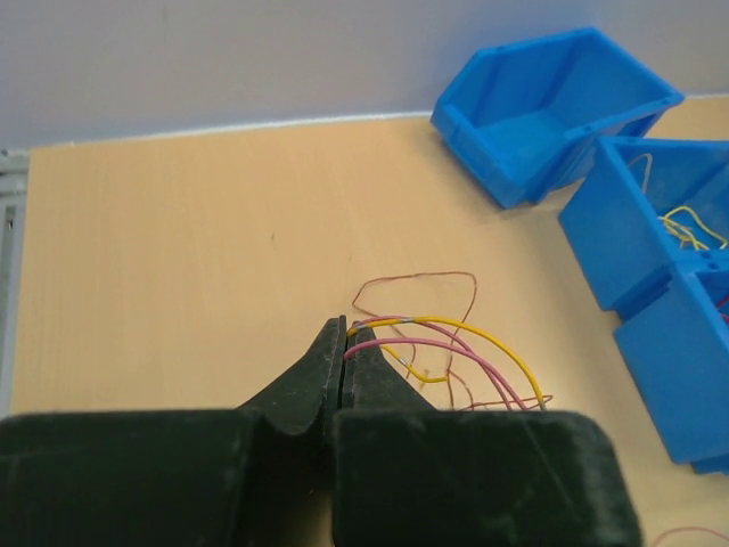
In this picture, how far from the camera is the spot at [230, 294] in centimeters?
39.9 centimeters
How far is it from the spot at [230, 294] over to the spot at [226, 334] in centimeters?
3.9 centimeters
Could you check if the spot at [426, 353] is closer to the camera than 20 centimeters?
no
